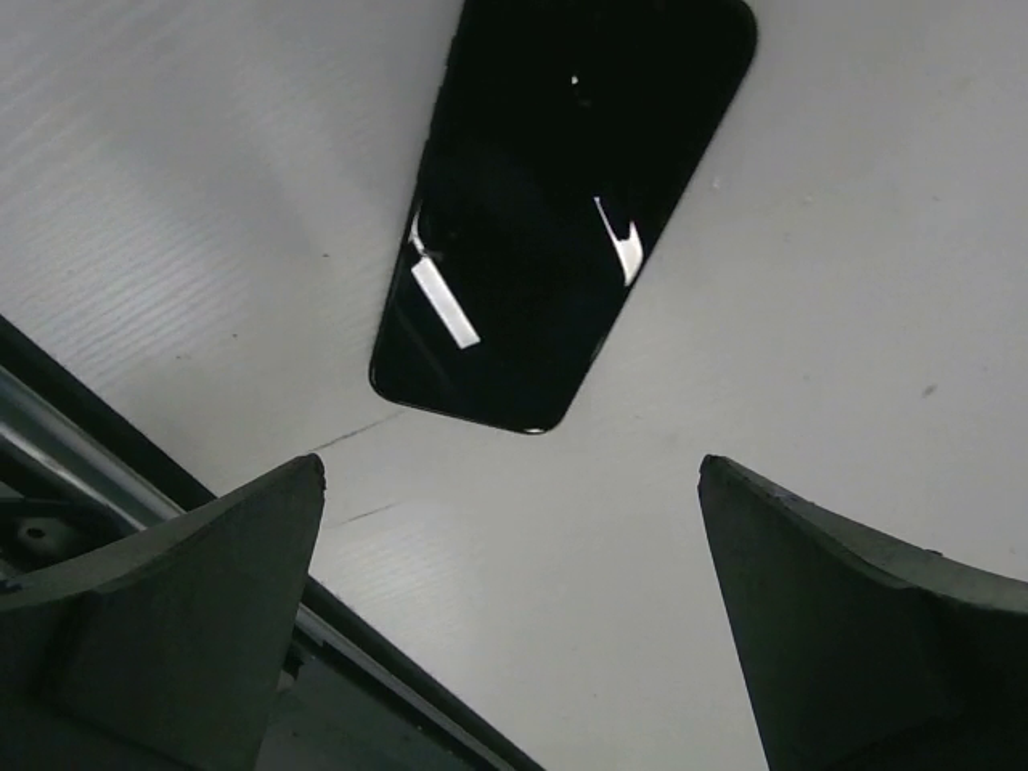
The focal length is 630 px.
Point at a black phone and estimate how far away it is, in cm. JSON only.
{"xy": [562, 209], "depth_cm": 18.2}
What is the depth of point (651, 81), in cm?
16.1
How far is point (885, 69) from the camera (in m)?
0.163
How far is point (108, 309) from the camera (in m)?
0.199
